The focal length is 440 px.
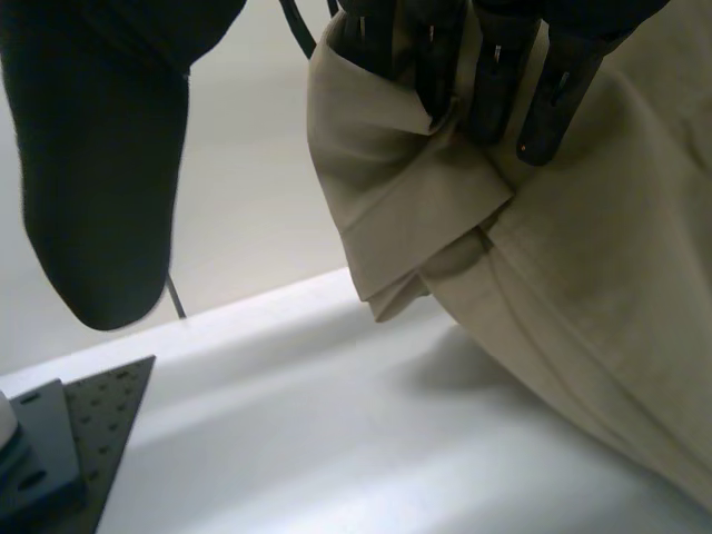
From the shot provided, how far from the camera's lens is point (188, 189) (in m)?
0.506

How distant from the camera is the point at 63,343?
505mm

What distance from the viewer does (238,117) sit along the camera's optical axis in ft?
1.642

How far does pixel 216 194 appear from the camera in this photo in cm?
51.8

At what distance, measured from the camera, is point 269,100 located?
506mm

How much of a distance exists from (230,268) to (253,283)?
34 millimetres

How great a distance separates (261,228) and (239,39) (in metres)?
0.214

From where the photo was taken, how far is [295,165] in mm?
537

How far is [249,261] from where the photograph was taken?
552mm

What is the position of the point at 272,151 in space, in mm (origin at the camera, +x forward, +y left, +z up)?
(523, 96, 133)

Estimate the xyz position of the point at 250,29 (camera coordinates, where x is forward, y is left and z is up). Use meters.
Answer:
(0.476, 0.111, 0.256)

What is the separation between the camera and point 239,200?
1.732 feet

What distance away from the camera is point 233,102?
0.493 metres

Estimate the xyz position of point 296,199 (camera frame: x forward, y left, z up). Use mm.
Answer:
(549, 69, 80)
